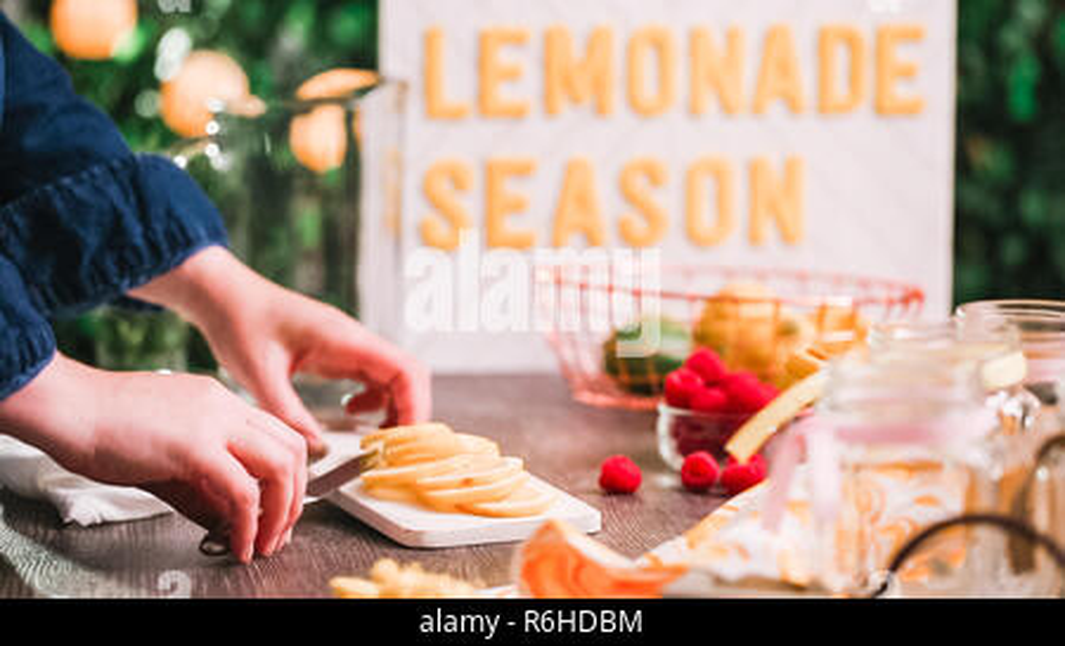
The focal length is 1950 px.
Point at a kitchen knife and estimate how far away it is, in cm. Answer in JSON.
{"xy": [313, 491], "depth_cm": 109.5}
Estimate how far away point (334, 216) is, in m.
1.473
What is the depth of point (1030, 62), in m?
1.980
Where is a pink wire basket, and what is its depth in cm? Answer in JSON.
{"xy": [704, 323], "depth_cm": 142.1}
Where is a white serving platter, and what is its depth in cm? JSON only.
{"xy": [439, 521], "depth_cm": 104.8}
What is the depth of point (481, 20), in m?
1.784
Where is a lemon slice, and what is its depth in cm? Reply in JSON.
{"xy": [474, 474], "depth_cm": 107.9}
